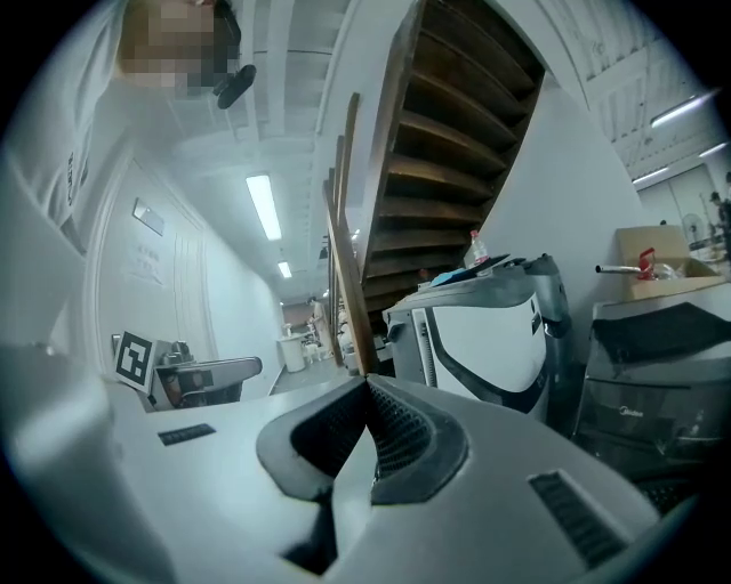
camera proximity the point at x=420, y=234 vs the bottle at x=474, y=249: the bottle at x=474, y=249
nearer item, the point at x=396, y=270 vs the point at x=297, y=331: the point at x=396, y=270
farther-by the point at x=271, y=337 vs the point at x=450, y=221: 156cm
